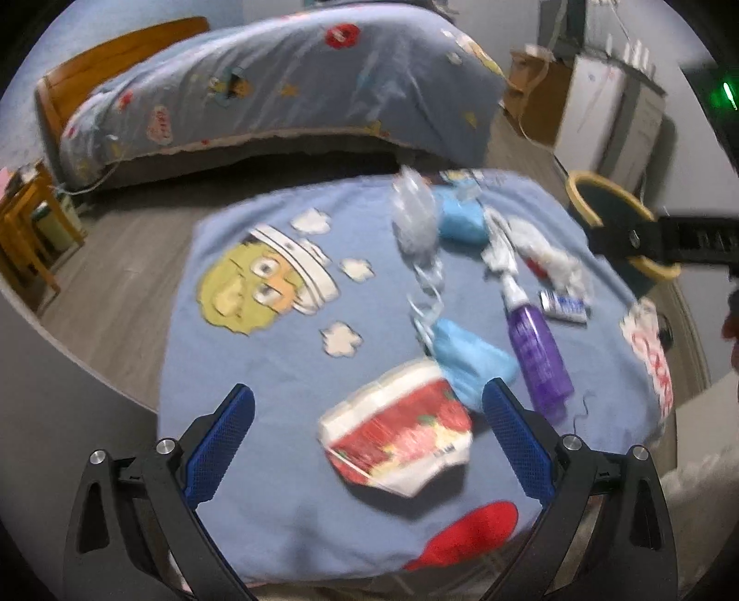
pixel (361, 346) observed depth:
229 mm
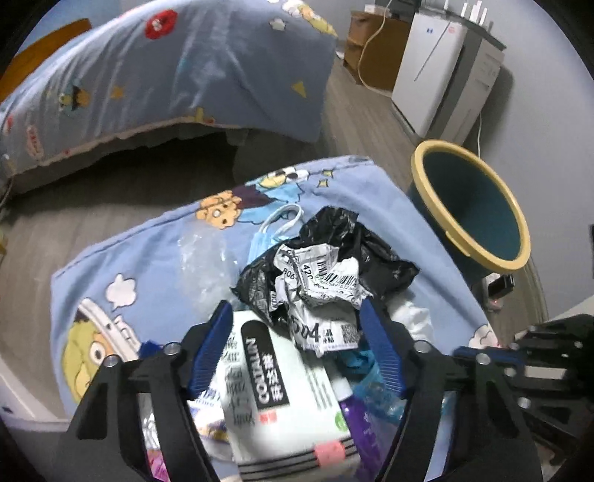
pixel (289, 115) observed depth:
403 mm
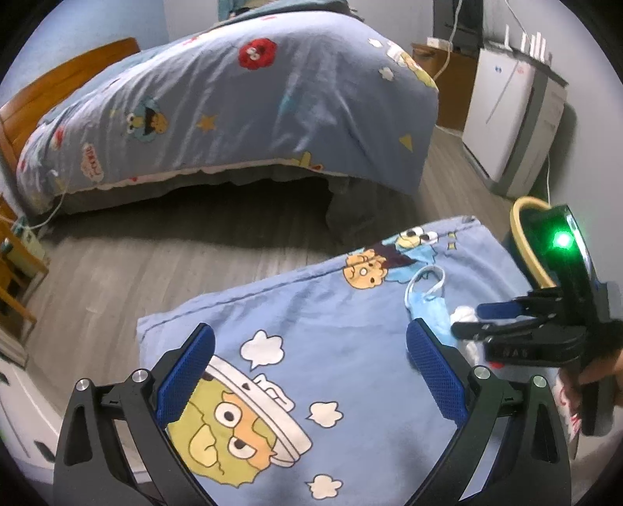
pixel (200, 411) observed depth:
187 mm
